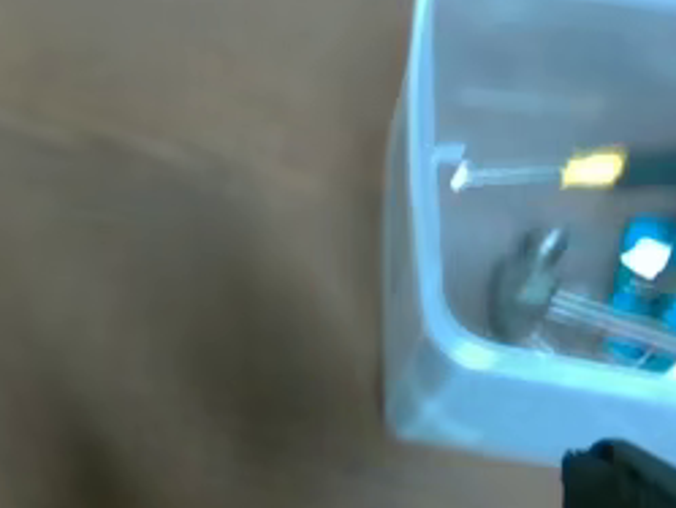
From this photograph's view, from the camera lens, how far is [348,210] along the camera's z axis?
420mm

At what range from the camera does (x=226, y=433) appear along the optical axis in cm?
34.9

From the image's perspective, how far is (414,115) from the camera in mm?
330

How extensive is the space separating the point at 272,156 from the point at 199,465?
0.514 feet

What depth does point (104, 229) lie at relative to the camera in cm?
38.6

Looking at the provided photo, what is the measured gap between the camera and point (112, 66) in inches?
17.32

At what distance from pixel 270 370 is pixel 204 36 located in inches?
7.65

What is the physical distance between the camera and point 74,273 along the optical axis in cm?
37.1

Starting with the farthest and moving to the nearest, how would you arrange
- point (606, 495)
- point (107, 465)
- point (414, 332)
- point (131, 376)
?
point (131, 376) → point (107, 465) → point (414, 332) → point (606, 495)

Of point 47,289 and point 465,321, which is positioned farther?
point 465,321

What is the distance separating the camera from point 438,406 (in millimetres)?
325

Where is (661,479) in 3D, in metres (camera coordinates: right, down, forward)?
(0.029, 0.021, 0.093)

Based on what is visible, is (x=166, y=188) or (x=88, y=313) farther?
(x=166, y=188)

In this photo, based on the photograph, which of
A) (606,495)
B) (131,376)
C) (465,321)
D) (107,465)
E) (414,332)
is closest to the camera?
(606,495)

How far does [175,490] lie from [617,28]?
270 mm

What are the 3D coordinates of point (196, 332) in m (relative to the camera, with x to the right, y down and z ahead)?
(-0.060, 0.033, 0.369)

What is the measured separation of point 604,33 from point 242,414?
0.229 metres

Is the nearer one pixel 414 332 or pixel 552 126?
pixel 414 332

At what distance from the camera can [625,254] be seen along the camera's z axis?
0.430 metres

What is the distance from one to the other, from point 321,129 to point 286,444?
164mm

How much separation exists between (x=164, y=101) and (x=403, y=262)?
164 millimetres

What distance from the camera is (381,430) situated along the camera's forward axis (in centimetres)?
36.5

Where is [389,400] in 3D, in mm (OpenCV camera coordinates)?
(18, 57, 365)
